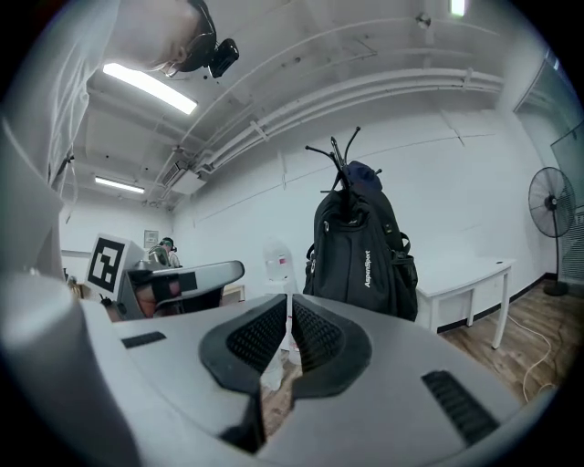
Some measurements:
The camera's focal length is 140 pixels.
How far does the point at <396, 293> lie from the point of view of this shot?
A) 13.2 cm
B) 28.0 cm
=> B) 28.0 cm
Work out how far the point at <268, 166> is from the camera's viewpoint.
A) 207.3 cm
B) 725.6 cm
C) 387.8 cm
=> A) 207.3 cm
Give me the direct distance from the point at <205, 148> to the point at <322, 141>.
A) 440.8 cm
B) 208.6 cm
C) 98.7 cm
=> B) 208.6 cm
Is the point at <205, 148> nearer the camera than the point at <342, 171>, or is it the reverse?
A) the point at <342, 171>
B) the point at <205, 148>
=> A) the point at <342, 171>
